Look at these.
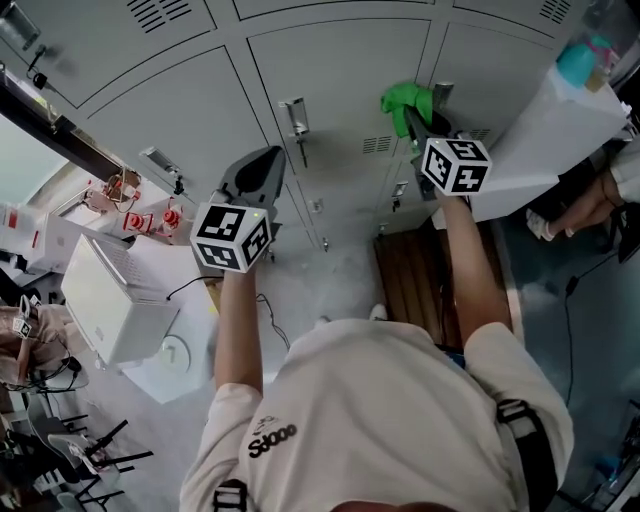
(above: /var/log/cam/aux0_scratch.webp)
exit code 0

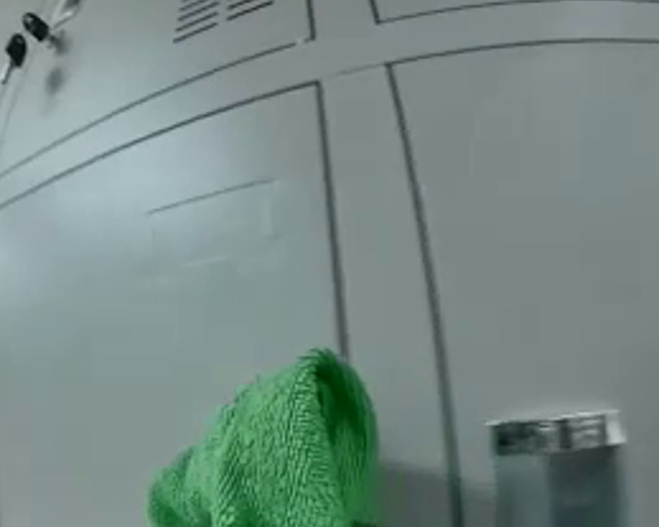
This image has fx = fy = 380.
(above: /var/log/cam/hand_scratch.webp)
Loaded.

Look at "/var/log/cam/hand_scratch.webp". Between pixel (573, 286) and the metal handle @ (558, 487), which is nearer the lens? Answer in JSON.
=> {"result": "metal handle @ (558, 487)"}
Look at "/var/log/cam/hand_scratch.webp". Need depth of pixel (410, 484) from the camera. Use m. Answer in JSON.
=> {"result_m": 0.108}
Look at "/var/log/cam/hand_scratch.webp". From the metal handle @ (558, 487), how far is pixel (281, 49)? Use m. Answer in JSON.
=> {"result_m": 0.220}
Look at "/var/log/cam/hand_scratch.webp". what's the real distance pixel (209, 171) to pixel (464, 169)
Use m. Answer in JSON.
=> {"result_m": 0.108}
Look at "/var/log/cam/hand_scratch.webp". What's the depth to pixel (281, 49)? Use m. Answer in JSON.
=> {"result_m": 0.189}
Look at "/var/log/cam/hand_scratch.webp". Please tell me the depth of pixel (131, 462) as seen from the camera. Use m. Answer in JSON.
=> {"result_m": 0.134}
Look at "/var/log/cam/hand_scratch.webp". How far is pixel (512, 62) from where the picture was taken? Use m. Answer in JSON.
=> {"result_m": 0.153}
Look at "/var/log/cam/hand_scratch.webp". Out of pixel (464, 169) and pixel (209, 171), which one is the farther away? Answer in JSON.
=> {"result": "pixel (209, 171)"}
